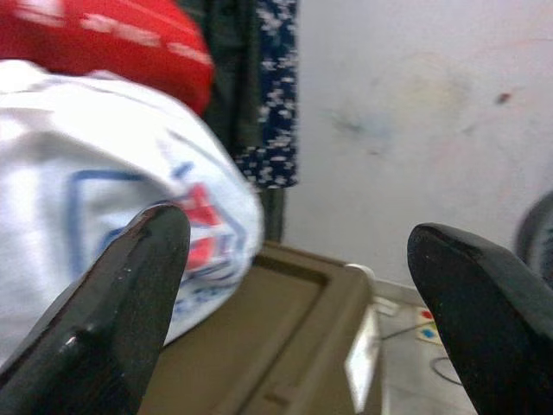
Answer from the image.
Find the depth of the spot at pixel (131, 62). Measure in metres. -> ~0.327 metres
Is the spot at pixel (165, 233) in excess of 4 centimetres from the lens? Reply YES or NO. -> YES
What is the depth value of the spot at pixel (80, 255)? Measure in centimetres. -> ~21.5 centimetres
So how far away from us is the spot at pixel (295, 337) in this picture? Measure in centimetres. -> ~29.6 centimetres
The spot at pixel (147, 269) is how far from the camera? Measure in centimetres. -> ~7.0 centimetres
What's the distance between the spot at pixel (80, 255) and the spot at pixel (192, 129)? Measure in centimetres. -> ~18.0 centimetres
